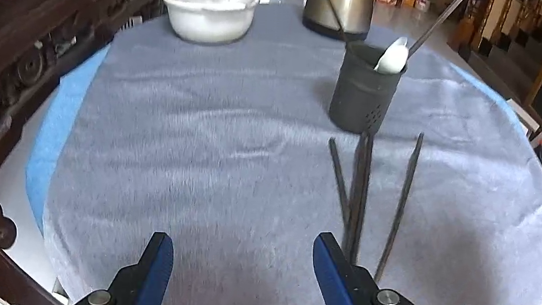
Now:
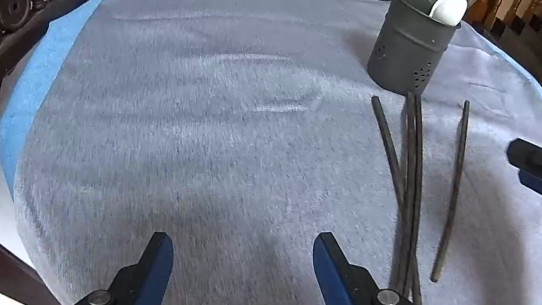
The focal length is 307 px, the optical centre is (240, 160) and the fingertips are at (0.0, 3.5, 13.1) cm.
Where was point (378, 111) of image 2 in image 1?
[333, 151]
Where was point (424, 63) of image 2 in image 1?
[374, 106]
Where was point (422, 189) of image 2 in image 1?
[366, 214]
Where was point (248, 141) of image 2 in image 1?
[223, 182]
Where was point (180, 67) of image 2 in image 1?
[171, 122]
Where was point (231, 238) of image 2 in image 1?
[210, 256]
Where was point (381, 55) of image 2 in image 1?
[338, 102]
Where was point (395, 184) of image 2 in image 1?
[342, 211]
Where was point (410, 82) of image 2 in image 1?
[363, 123]
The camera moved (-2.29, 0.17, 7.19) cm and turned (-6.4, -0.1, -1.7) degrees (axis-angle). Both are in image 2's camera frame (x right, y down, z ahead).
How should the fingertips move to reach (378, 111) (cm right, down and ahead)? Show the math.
Same point in image 1: (333, 151)
Lens distortion: too large to triangulate
Estimated depth ≈ 27.2 cm
Right of the camera ≈ 13.4 cm
Down from the camera ≈ -4.7 cm
From the fingertips = (right, down, depth) - fingertips = (13.4, -4.7, 27.2) - (0.0, 3.5, 13.1) = (13.4, -8.2, 14.1) cm
Between the fingers? no
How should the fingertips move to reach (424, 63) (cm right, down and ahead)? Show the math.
Same point in image 1: (374, 106)
Lens distortion: too large to triangulate
Estimated depth ≈ 25.9 cm
Right of the camera ≈ 18.7 cm
Down from the camera ≈ -9.9 cm
From the fingertips = (right, down, depth) - fingertips = (18.7, -9.9, 25.9) - (0.0, 3.5, 13.1) = (18.7, -13.4, 12.8) cm
Between the fingers? no
